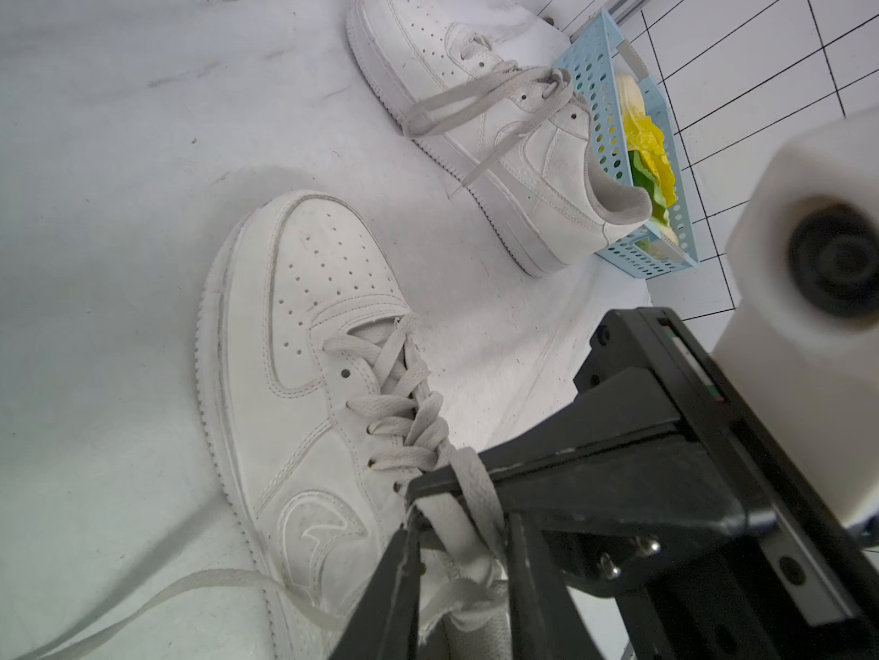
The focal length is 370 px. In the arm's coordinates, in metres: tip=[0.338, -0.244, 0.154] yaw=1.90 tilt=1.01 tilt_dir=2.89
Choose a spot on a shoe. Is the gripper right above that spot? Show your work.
Shoe: pixel (510, 141)
Spot straight below the gripper: (443, 540)
Gap right in the picture ≈ 0.118 m
Gap up in the picture ≈ 0.238 m
Picture right, in the arm's axes = (cos(yaw), sin(yaw)) = (cos(1.90), sin(1.90)) = (-0.323, 0.946)
Picture up, in the arm's axes = (-sin(yaw), cos(yaw)) = (-0.946, -0.323)
Move = gap right * picture right + gap up * picture up = 0.118 * (-0.323, 0.946) + 0.238 * (-0.946, -0.323) = (-0.263, 0.035) m
Goal = tip + move = (0.338, -0.244) + (-0.263, 0.035) = (0.075, -0.209) m
Length of the move = sqrt((-0.263)^2 + 0.035^2) = 0.265 m
Lined up (within 0.02 m)? 0.265 >= 0.02, so no
